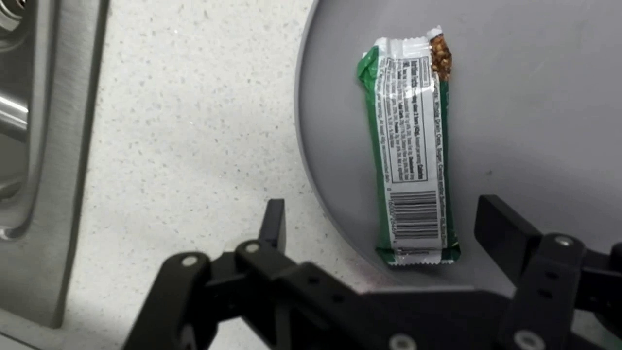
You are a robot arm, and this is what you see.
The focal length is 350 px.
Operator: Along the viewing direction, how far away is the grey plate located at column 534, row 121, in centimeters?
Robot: ~19.9 cm
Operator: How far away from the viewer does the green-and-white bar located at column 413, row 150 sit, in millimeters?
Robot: ~192 mm
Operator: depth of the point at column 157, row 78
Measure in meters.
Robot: ~0.226 m
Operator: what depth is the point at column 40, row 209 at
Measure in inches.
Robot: ~10.8 in
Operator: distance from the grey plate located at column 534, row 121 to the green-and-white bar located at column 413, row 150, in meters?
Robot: ~0.072 m
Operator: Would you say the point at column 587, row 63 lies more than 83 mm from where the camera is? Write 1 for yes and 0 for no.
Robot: 1
